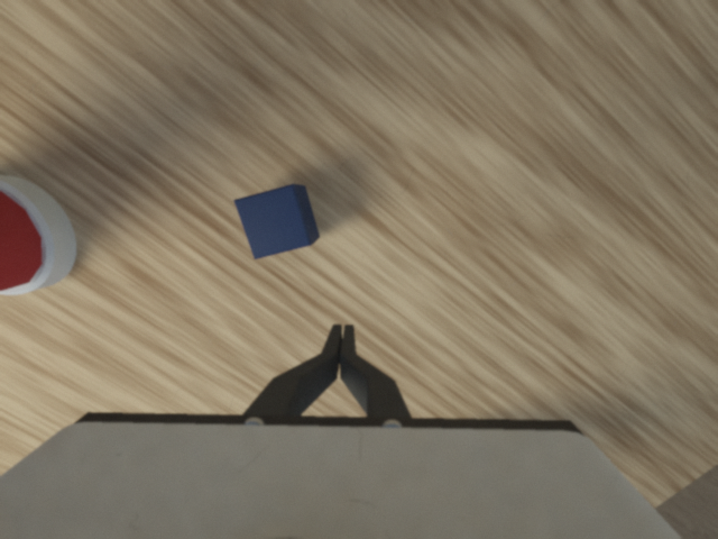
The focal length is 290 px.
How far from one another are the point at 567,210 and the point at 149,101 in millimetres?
315

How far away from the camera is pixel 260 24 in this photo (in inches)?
7.51

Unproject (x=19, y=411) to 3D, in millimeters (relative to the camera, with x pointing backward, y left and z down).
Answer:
(-273, 322, 135)

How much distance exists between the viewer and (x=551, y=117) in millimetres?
202

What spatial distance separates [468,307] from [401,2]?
0.220 m

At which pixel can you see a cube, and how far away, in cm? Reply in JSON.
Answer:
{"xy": [277, 220], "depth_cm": 18.3}

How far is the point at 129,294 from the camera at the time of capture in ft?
0.790

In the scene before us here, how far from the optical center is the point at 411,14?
0.188 metres

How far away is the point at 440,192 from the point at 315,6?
14.8cm

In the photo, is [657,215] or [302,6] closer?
[302,6]

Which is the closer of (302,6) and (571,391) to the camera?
(302,6)

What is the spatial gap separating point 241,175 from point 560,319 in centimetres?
28.1

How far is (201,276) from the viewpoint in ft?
0.774

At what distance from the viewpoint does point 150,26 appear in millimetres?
192

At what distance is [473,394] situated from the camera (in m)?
0.260

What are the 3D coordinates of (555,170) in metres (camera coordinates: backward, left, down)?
(-0.211, -0.144, -0.073)

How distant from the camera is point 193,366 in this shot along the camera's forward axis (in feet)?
0.844

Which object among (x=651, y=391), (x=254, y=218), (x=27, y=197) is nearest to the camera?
(x=254, y=218)
